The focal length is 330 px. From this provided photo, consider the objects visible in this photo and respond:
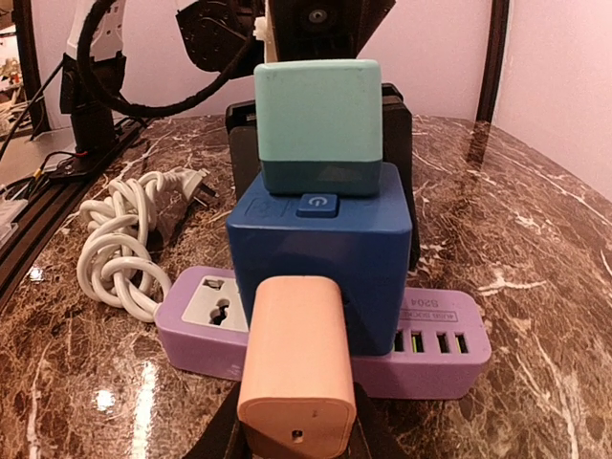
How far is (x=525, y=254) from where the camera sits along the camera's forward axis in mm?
233

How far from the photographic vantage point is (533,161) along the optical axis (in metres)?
0.434

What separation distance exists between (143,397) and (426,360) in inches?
5.24

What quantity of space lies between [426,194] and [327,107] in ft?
0.834

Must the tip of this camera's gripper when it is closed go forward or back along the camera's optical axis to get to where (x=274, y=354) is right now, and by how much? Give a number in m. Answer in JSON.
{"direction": "back", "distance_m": 0.020}

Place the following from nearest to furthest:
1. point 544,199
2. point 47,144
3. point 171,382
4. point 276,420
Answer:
point 276,420 < point 171,382 < point 544,199 < point 47,144

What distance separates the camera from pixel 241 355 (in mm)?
135

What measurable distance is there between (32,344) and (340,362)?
19.6 centimetres

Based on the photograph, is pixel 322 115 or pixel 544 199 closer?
pixel 322 115

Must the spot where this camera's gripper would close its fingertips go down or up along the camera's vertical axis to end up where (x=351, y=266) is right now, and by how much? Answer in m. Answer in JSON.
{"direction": "up", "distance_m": 0.041}

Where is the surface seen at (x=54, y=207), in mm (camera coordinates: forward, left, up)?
(284, 260, 24)

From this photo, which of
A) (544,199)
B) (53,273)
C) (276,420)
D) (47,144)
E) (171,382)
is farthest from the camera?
(47,144)

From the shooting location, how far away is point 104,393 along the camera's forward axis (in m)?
0.134

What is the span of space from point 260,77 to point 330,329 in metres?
0.076

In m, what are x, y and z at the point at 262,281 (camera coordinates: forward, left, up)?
(0.098, 0.010, -0.015)

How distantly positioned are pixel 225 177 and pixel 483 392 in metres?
0.300

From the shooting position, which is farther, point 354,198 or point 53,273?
point 53,273

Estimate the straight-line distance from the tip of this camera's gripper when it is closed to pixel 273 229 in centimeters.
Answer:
5.3

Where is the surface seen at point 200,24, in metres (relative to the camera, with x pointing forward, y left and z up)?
(0.211, 0.074, 0.159)

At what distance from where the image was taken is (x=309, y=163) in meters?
0.104

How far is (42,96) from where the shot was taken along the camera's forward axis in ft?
1.698

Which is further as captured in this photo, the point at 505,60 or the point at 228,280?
the point at 505,60

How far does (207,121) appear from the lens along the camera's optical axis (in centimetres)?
52.6

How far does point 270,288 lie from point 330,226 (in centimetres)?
2.5

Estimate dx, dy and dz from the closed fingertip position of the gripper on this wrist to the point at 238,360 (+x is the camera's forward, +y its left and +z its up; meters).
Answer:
(0.044, 0.026, -0.006)

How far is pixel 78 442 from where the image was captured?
0.109m

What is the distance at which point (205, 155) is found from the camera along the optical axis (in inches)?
15.59
